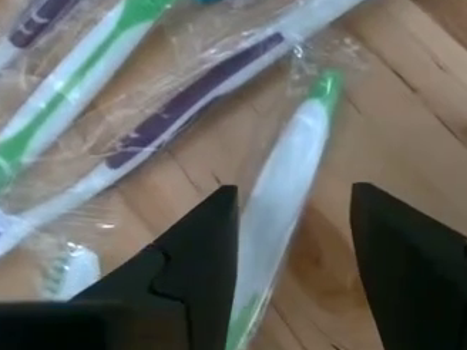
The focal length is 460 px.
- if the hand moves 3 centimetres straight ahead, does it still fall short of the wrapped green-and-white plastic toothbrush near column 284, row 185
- no
